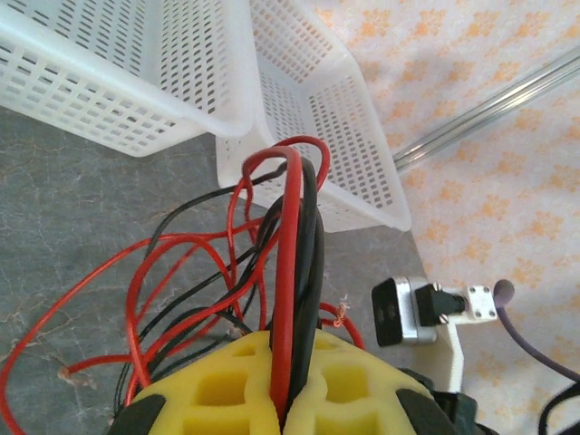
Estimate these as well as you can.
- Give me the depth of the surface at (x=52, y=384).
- 199 millimeters
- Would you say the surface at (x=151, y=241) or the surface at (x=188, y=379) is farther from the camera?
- The surface at (x=151, y=241)
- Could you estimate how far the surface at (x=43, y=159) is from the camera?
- 249 millimeters
